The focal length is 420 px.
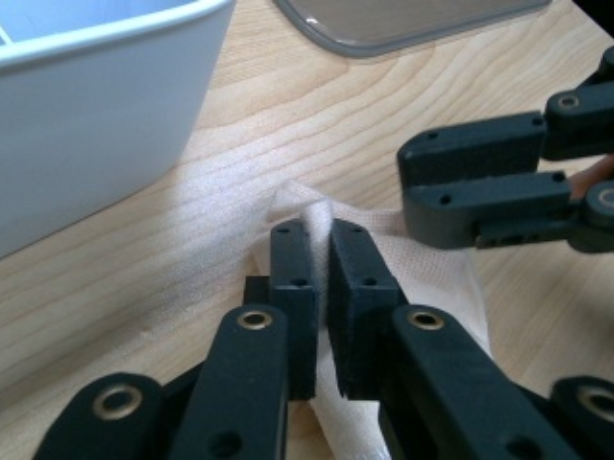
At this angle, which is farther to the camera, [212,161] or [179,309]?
[212,161]

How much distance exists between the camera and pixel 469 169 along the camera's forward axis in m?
0.13

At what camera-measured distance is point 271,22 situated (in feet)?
0.73

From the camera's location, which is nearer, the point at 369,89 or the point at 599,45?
the point at 369,89

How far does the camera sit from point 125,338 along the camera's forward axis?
0.12 m

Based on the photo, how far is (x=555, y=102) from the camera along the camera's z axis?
12.3cm

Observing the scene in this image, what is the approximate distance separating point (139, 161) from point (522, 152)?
112 millimetres

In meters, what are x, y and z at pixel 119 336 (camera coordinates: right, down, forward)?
(-0.057, 0.032, 0.122)

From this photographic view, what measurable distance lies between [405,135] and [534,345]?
11.6 centimetres

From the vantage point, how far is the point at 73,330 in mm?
117

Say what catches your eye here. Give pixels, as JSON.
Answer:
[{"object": "cloth", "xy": [428, 259]}]

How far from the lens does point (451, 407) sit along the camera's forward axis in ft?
0.15

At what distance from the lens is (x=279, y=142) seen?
0.605ft

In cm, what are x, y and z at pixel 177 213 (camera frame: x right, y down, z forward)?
(-4.7, -0.6, 14.8)

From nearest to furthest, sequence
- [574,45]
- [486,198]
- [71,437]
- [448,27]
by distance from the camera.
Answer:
[71,437] → [486,198] → [448,27] → [574,45]

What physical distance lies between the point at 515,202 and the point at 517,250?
0.391 ft

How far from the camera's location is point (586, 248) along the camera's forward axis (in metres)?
0.11

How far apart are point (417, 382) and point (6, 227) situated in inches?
4.19
